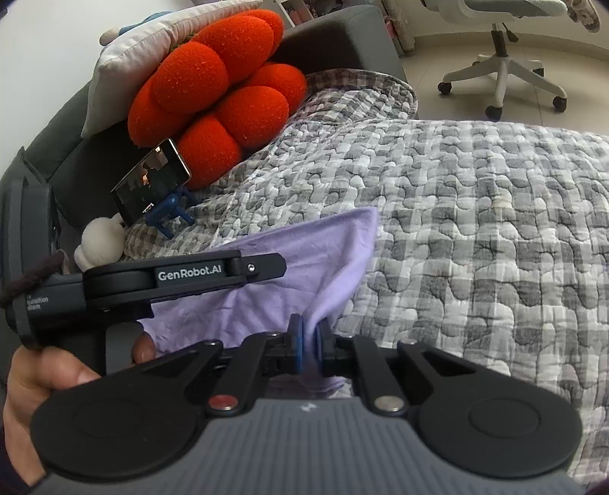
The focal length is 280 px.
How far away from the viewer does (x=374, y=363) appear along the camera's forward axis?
0.259 ft

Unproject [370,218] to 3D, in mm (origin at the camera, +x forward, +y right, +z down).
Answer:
(228, 53, -29)

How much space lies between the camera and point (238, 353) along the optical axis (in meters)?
0.09

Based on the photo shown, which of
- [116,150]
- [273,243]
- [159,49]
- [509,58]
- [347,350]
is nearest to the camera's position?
[347,350]

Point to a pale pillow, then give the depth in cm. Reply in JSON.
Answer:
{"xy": [152, 41], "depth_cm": 32.1}

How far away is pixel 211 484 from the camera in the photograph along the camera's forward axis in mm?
34

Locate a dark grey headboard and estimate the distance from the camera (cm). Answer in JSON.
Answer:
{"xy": [342, 34], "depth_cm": 40.5}

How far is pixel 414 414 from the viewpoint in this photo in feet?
0.18

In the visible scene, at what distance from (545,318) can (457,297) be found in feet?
0.21

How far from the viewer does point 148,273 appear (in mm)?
120

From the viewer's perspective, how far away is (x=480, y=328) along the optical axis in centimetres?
14.7

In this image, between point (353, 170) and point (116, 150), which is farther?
point (116, 150)

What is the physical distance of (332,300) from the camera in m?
0.16

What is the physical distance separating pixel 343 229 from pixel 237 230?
0.479 feet

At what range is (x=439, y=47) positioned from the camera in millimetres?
1329

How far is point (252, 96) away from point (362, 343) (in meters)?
0.45

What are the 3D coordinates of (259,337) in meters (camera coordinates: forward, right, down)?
(0.100, -0.017, 0.031)

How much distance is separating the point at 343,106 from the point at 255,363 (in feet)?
1.50

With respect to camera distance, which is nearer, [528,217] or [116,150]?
[528,217]
